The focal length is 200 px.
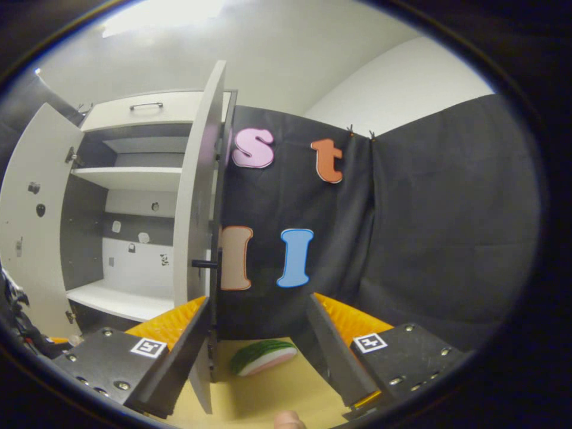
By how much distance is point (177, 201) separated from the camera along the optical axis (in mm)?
174

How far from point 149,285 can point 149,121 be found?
697 mm

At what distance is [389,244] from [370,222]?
176 millimetres

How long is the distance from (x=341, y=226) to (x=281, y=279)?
0.408 metres

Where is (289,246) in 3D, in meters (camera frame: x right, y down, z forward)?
(0.017, 0.166, 0.853)

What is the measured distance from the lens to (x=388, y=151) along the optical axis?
3.009 feet

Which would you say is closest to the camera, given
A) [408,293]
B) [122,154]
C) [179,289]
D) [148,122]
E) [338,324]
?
[338,324]

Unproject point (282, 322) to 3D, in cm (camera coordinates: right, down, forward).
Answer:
(0.1, 63.2, 85.2)

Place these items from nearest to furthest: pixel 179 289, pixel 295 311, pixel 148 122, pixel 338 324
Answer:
pixel 338 324 → pixel 179 289 → pixel 148 122 → pixel 295 311

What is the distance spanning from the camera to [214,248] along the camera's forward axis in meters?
0.407

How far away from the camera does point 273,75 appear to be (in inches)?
51.91

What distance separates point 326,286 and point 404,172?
76.2cm

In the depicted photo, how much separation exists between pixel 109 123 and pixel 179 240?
1.814 ft

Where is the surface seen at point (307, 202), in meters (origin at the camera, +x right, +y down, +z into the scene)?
(0.102, -0.061, 0.881)

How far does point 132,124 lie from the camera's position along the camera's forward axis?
0.354 meters

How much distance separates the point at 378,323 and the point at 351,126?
1.196 metres

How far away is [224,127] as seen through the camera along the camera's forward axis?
1.434 feet

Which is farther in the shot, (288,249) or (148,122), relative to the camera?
(288,249)

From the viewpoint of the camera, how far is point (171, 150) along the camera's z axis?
23.97 inches

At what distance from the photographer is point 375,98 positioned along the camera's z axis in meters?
1.018

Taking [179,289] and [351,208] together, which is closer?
[179,289]

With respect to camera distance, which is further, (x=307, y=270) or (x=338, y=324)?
(x=307, y=270)

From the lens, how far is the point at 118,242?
55.6cm
